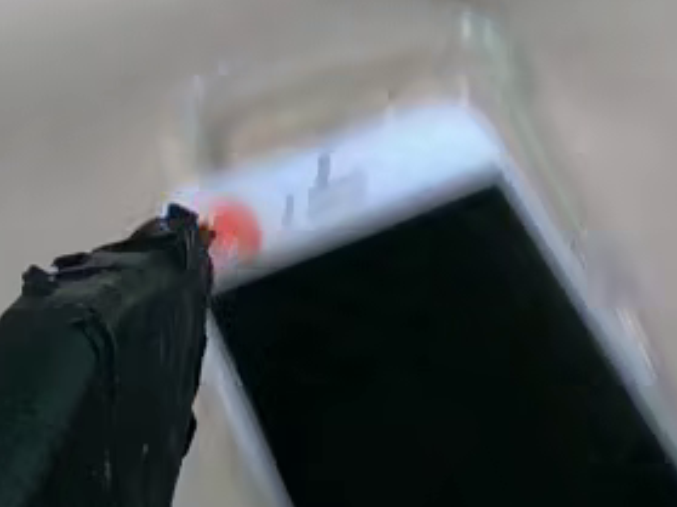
[request] Distance of the spot at pixel (408, 161) from the lens?
A) 26 centimetres
B) 16 centimetres
[reply] B
[request] depth of the spot at pixel (272, 413)
A) 14 centimetres
B) 3 centimetres
C) 9 centimetres
D) 6 centimetres
[reply] A
[request] Depth reading at the spot at pixel (452, 137)?
A) 80 centimetres
B) 37 centimetres
C) 17 centimetres
[reply] C
[request] quick q: the spot at pixel (583, 105) under 8 centimetres from the cam?
A) No
B) Yes
[reply] A
[request] Tell which is farther away: the spot at pixel (525, 188) or the spot at pixel (593, 493).
A) the spot at pixel (593, 493)
B) the spot at pixel (525, 188)
[reply] B
